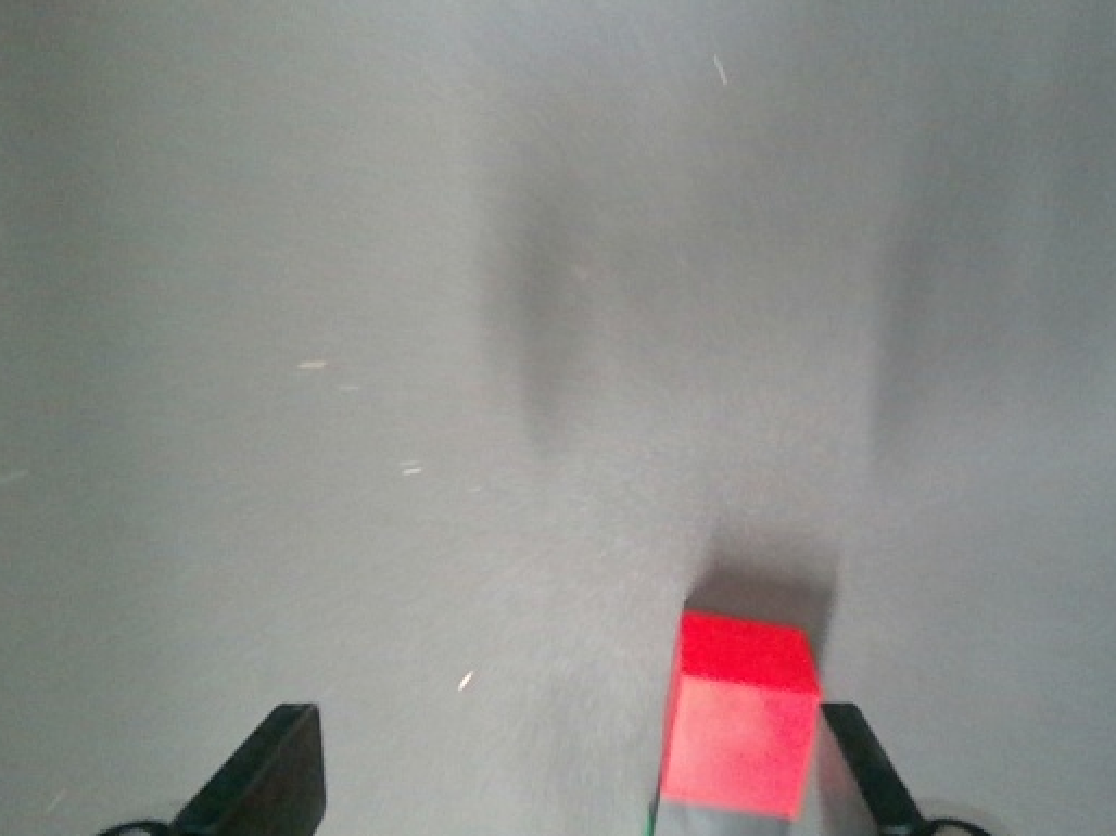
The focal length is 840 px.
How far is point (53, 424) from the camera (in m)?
0.246
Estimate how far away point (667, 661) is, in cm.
23.7
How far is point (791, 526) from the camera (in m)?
0.225
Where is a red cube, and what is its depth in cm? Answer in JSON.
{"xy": [743, 689], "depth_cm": 20.4}
